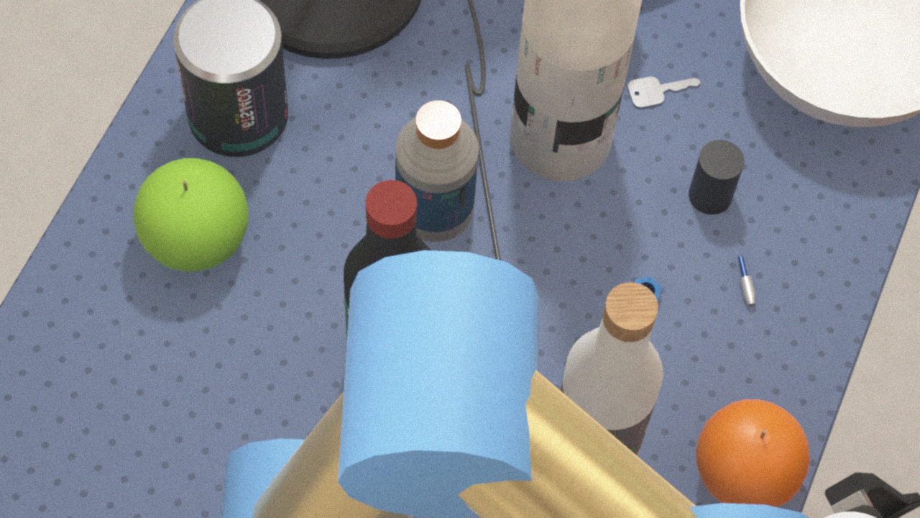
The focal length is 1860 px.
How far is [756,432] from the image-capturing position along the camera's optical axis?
1.205m

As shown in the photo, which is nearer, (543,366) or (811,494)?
(543,366)

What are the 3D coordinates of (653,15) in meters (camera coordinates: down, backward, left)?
(-0.187, -1.432, -0.149)

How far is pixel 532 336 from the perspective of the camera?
2.925 ft

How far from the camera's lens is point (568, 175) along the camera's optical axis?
1356mm

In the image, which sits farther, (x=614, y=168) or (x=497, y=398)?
(x=614, y=168)

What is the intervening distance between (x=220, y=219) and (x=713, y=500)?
38.5 cm

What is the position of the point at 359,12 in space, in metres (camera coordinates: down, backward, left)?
(-0.185, -1.402, 0.076)

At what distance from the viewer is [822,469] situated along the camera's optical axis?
2.258 m

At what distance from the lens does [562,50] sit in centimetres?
121.3

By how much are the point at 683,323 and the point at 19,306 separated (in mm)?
467

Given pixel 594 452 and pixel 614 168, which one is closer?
pixel 594 452

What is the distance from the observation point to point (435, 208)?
1293mm

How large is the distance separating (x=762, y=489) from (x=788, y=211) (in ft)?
0.804

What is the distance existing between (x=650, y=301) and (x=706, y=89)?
379 mm

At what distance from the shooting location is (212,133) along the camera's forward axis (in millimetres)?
1333

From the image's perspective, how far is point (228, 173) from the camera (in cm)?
129.3
